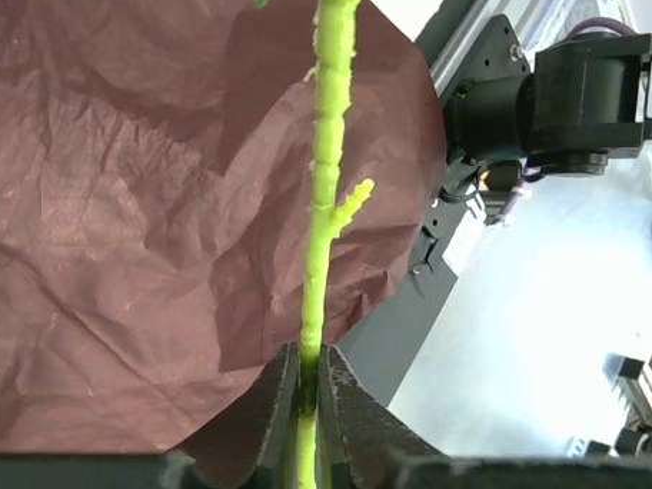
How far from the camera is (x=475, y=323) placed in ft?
1.67

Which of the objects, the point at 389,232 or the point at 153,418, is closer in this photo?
the point at 153,418

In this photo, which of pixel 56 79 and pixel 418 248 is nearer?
pixel 56 79

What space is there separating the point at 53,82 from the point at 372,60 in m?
0.19

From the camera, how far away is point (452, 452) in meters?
0.50

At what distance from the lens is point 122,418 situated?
0.974 feet

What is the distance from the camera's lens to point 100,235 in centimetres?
28.7

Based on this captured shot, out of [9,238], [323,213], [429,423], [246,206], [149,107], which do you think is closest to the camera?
[323,213]

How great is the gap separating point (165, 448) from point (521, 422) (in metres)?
0.41

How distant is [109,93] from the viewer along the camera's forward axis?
0.29 meters

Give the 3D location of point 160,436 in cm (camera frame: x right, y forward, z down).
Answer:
(-9.3, 30.4, 10.8)

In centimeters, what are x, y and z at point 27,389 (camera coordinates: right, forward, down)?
(-14.8, 26.8, 7.2)

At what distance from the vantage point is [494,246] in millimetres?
519

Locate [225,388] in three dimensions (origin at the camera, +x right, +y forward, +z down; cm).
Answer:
(-6.1, 33.0, 8.6)

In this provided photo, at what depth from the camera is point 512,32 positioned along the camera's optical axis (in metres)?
0.50

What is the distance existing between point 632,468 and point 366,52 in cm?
35.7

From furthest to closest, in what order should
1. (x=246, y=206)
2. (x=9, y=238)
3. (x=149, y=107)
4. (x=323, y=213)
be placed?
(x=246, y=206) → (x=149, y=107) → (x=9, y=238) → (x=323, y=213)

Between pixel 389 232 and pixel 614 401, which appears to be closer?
pixel 389 232

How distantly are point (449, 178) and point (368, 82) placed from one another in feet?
0.42

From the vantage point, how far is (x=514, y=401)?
564mm

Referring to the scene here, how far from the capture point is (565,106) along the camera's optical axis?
36.6cm

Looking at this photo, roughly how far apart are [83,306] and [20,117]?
9.5cm

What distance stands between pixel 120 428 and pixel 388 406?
0.712 ft
